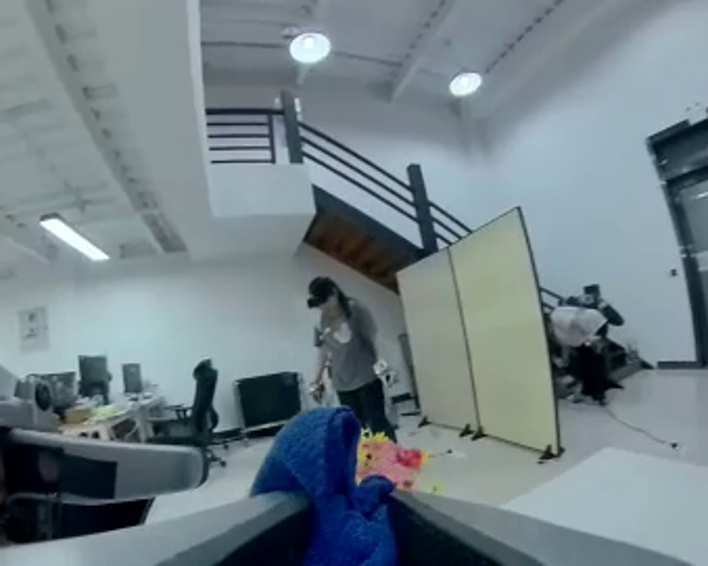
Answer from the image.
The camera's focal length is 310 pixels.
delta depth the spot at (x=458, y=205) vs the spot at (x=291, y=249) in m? 1.07 m
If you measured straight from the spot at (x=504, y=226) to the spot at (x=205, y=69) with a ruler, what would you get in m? 5.50 m
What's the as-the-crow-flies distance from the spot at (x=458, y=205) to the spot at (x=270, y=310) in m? 3.68 m
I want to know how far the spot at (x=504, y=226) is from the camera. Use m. 2.27 m
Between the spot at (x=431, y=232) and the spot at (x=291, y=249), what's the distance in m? 1.92 m
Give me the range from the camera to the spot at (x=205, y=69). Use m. 4.78 m
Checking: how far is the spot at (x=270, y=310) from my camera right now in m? 4.38 m
